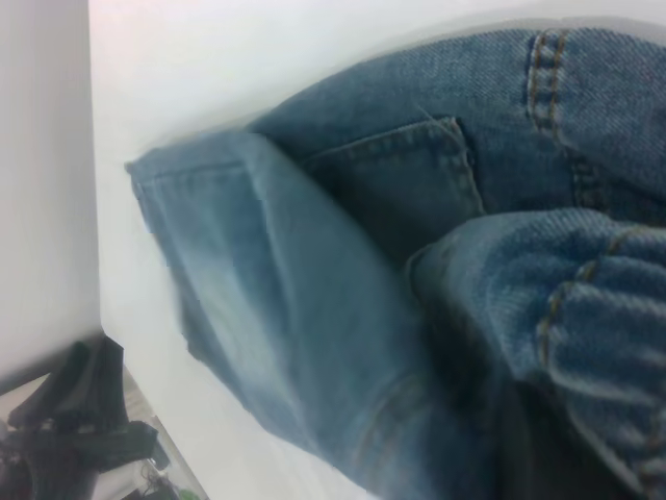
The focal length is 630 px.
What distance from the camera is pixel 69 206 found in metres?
0.733

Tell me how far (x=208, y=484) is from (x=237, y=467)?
0.600 ft

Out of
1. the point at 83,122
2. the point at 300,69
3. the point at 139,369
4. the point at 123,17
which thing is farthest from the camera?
the point at 139,369

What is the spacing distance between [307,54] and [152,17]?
0.156 meters

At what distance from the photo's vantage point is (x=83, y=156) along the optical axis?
668mm

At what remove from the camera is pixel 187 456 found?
89.4 centimetres

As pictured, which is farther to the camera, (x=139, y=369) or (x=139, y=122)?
(x=139, y=369)

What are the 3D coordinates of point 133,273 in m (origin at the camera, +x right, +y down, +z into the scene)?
(-0.215, 0.020, 0.704)

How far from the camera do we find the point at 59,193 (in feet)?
2.296

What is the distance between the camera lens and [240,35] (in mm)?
342

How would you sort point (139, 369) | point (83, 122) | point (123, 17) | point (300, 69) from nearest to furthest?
point (300, 69)
point (123, 17)
point (83, 122)
point (139, 369)

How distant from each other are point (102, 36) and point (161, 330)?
0.342 meters

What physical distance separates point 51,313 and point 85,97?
0.455 meters

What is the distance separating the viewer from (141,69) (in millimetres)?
455

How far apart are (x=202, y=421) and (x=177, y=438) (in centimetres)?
17.8

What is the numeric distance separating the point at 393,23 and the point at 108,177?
1.434ft

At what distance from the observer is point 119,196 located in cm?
61.8

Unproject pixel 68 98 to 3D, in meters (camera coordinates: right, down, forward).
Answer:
(-0.232, -0.141, 0.572)

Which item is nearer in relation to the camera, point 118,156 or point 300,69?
point 300,69

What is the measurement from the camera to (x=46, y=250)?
784 mm

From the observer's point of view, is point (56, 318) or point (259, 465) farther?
point (56, 318)

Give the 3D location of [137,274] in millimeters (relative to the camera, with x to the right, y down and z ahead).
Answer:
(-207, 20, 694)

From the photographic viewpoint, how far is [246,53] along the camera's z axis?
34.5cm
